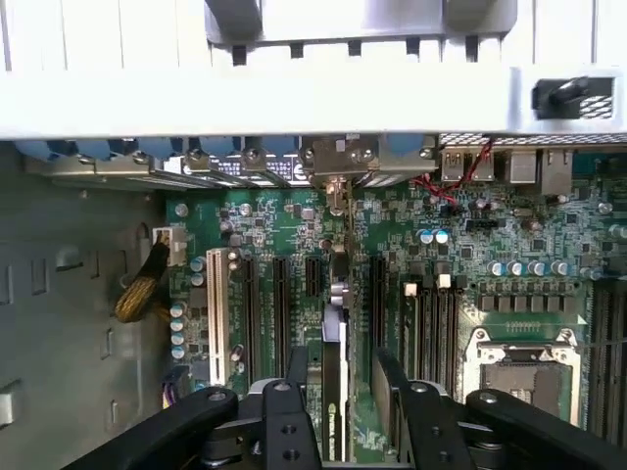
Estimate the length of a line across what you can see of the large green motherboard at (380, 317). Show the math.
Physical span ~ 26.9 cm
Opposite edges: (179, 336), (591, 298)
Span in the image = sqrt((591 - 179)**2 + (336 - 298)**2) = 414 px
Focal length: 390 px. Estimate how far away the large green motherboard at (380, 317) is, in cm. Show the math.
Depth = focal length * physical span / span in the image = 390 * 26.9 / 414 = 25.3 cm
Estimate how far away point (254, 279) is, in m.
0.245
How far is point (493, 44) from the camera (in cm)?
25.5
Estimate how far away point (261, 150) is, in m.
0.135
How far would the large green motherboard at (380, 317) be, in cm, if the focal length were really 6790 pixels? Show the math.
Depth = focal length * physical span / span in the image = 6790 * 26.9 / 414 = 441.2 cm
